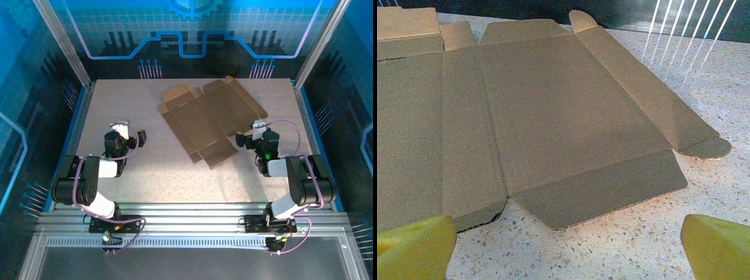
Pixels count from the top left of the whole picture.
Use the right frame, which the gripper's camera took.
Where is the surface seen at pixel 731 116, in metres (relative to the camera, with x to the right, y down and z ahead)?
(0.189, -0.029, 0.255)

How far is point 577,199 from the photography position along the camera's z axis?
0.606 feet

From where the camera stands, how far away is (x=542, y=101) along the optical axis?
26.6 centimetres

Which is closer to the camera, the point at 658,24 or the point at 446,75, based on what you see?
the point at 446,75

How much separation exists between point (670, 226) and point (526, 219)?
0.359ft

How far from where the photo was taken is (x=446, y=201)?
0.181 meters

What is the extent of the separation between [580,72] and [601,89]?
0.046m

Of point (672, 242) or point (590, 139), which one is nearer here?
point (672, 242)

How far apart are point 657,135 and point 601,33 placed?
231 millimetres

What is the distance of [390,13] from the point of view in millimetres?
358

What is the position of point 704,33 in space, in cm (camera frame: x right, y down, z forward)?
(23.7, -18.4, 38.2)

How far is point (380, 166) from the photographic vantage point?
0.667 ft

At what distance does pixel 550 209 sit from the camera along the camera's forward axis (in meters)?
0.179

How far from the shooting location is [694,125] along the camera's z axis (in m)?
0.243

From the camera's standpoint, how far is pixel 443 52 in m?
0.340

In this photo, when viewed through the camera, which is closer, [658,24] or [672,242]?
[672,242]

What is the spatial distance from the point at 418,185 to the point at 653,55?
34.6 cm
